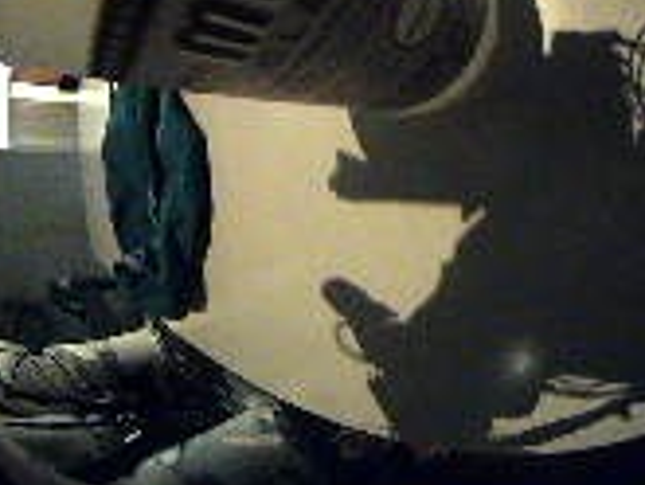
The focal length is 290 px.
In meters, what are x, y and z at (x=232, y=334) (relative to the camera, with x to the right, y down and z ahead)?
(-0.087, 0.095, 0.310)

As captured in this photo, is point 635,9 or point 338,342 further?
point 338,342

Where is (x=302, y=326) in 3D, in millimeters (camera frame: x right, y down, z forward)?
(-14, 60, 224)

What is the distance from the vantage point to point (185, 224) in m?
0.264

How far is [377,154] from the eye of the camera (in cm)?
13.9

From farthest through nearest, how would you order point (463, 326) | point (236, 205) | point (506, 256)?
1. point (236, 205)
2. point (463, 326)
3. point (506, 256)

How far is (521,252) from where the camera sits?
11.2cm

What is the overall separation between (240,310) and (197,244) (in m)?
0.069

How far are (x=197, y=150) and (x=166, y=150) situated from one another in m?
0.046

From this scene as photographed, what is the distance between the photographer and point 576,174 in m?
0.086

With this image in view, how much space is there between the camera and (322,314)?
0.672ft

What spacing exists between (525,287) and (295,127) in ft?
0.484

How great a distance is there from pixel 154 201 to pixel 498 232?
299 mm

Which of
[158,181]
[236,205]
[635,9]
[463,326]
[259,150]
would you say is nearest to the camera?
[635,9]

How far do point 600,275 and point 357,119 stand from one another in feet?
0.433

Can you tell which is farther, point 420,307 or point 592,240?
point 420,307

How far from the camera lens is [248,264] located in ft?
0.810

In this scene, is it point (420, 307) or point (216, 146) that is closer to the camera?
point (420, 307)

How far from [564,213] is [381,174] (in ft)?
0.275

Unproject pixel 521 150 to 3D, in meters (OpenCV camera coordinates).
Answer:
(0.077, -0.028, 0.096)

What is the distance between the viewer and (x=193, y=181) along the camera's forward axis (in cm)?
24.7

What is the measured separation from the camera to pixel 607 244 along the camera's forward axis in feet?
0.290

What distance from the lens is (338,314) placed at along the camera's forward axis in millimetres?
195
